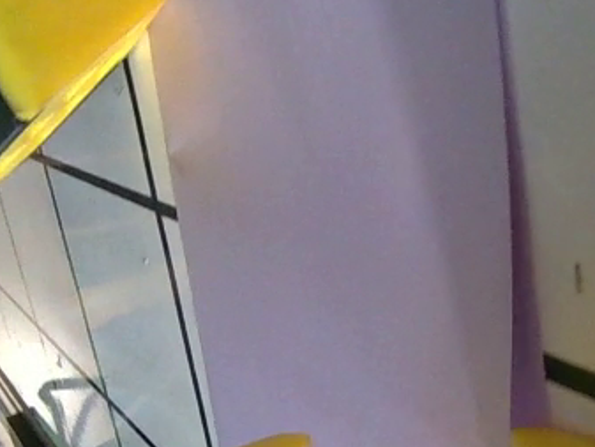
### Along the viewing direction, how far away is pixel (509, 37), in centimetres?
~7.5 cm

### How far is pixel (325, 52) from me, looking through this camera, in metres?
~0.104 m

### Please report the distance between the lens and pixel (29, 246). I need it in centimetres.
~33.0 cm

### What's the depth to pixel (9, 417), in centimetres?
~54.2 cm

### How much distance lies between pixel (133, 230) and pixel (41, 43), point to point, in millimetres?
~89 mm

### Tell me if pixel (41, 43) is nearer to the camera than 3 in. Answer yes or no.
no

